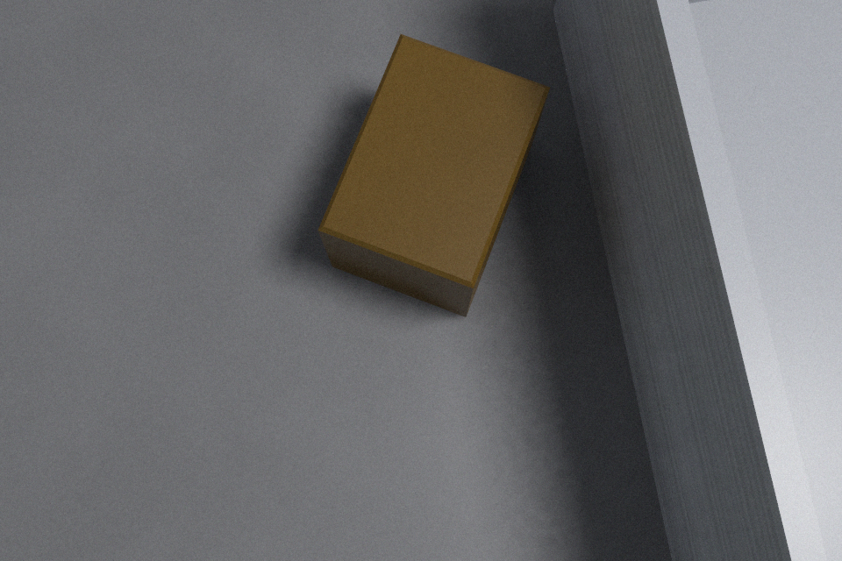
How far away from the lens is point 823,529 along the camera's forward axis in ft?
0.707

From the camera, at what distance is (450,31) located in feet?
0.799

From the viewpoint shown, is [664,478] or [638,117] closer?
[638,117]

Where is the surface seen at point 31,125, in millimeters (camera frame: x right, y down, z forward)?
(-94, -37, 238)

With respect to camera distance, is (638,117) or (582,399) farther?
(582,399)

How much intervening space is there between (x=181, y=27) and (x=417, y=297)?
9.0cm

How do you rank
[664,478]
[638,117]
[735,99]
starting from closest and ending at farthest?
[638,117], [664,478], [735,99]

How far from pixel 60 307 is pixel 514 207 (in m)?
0.108

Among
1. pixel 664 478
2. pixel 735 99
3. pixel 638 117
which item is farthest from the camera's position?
pixel 735 99

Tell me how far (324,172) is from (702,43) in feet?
0.316

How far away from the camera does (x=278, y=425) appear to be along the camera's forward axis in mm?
223

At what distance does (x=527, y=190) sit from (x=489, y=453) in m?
0.062

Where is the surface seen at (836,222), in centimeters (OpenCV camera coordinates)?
(9.6, -1.4, 23.0)

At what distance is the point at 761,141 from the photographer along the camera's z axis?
234 mm

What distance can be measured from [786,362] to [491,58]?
99 millimetres

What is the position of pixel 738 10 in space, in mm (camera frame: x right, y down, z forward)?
(77, -66, 241)

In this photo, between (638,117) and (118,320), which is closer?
(638,117)

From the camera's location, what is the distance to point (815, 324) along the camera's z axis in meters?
0.225

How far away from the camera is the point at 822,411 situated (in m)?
0.221

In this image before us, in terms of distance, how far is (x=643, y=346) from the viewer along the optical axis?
21.1 centimetres

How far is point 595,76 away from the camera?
214 mm

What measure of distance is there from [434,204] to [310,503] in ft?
0.240

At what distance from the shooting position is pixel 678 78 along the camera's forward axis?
16.1 cm
